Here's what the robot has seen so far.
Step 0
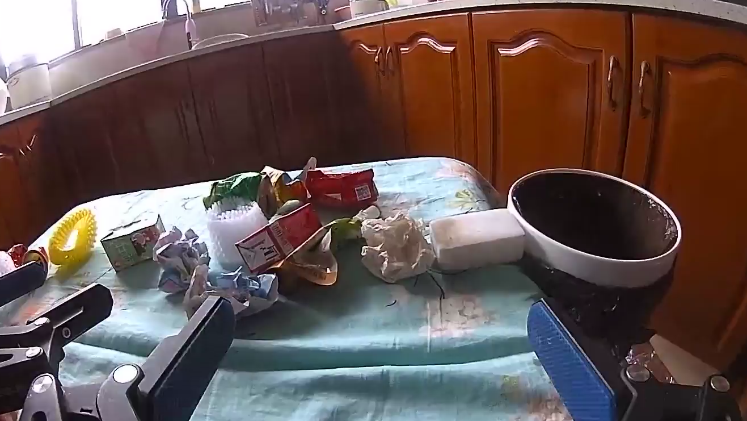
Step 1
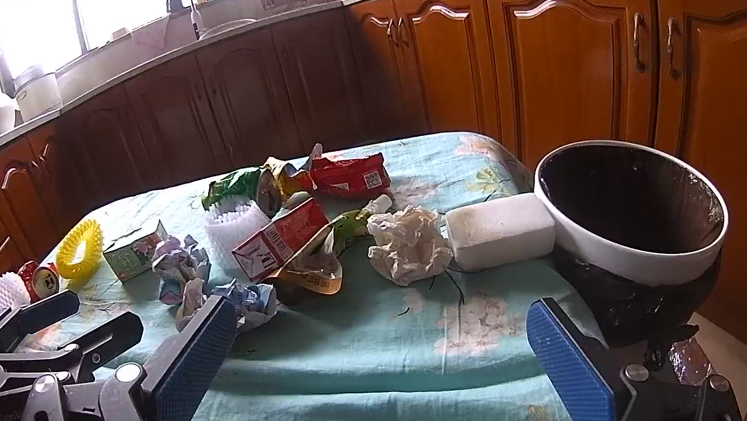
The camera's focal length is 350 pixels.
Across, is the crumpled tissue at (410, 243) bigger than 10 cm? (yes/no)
no
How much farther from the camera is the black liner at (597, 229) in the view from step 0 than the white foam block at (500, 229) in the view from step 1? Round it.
15 cm
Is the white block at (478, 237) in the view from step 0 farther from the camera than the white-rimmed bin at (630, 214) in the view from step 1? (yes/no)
no
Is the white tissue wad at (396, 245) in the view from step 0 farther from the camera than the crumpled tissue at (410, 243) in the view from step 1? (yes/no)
yes
